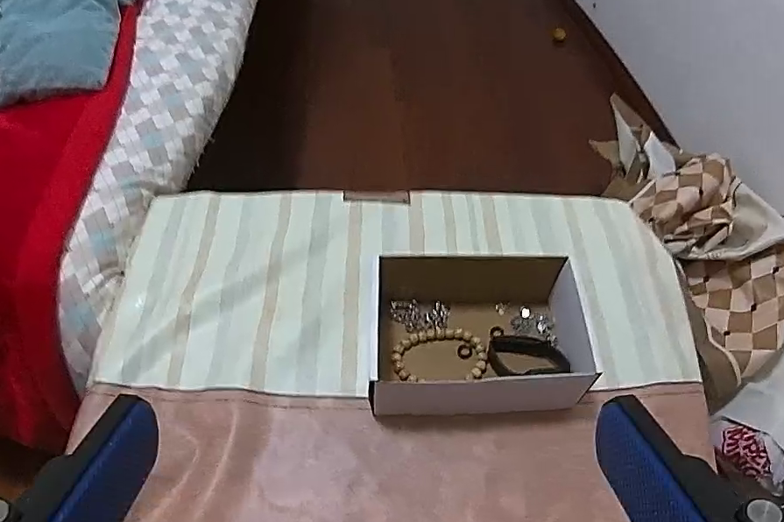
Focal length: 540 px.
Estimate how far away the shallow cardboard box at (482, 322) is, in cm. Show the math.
Real span: about 13.3 cm
Edge pixels: (482, 256), (484, 413)
Apparent span = sqrt((484 - 482)^2 + (413 - 256)^2) = 157 px
Distance from the camera = focal length * real span / apparent span = 540 * 13.3 / 157 = 45.7 cm
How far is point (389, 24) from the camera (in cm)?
173.4
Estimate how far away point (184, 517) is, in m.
0.36
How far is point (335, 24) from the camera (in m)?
1.74
